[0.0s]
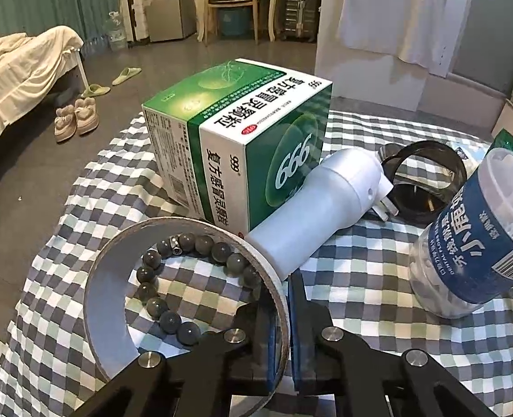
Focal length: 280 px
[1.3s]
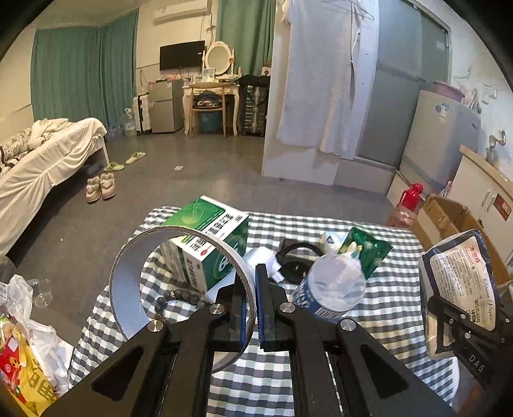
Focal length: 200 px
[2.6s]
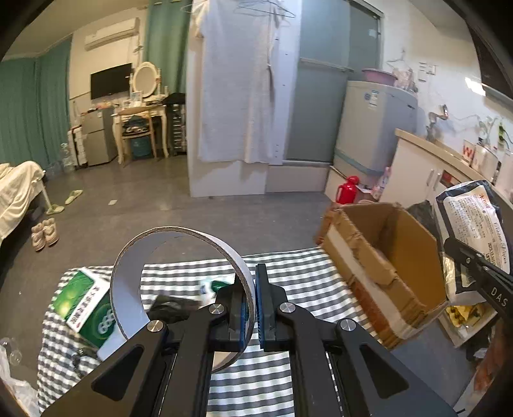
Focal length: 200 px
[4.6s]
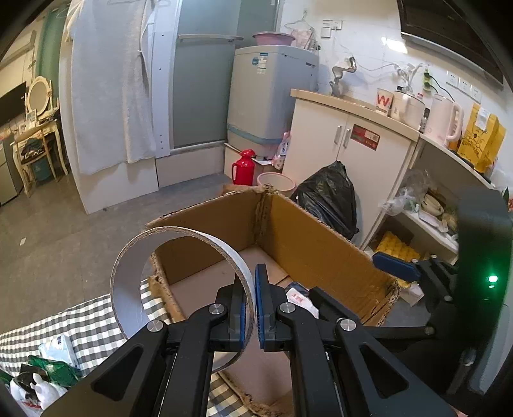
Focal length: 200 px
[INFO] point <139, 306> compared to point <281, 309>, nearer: point <281, 309>
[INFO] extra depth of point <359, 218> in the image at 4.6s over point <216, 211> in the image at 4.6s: 23.6 inches
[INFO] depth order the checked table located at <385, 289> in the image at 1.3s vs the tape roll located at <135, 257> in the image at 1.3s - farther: the checked table
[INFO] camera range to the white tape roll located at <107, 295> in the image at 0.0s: 4.1 inches
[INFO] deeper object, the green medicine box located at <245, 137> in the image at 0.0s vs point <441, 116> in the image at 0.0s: point <441, 116> in the image at 0.0s
